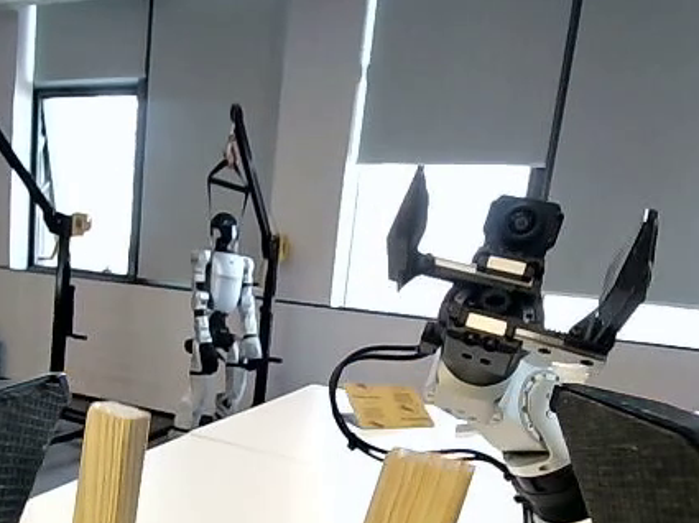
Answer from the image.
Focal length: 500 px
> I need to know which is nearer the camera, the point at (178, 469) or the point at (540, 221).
the point at (540, 221)
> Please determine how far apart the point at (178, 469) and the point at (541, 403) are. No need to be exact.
61 centimeters
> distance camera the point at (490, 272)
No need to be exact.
31 centimeters
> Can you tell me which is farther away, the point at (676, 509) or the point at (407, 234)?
the point at (407, 234)
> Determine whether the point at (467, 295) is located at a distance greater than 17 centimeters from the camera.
yes
